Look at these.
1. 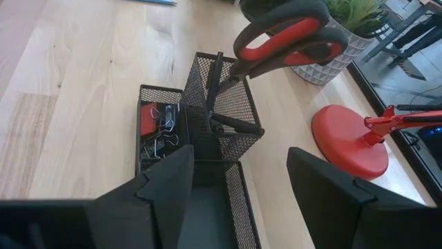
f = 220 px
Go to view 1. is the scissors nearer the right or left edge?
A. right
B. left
A
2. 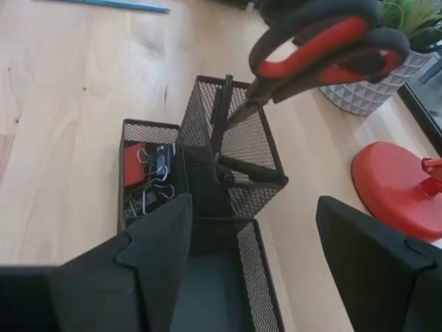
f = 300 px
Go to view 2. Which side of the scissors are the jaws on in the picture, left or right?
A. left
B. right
A
